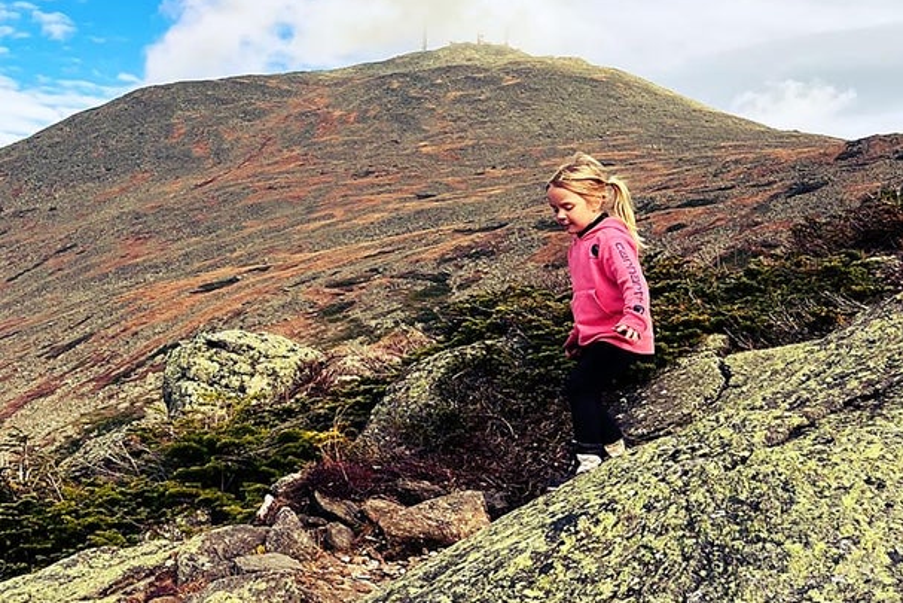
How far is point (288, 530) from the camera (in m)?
4.340
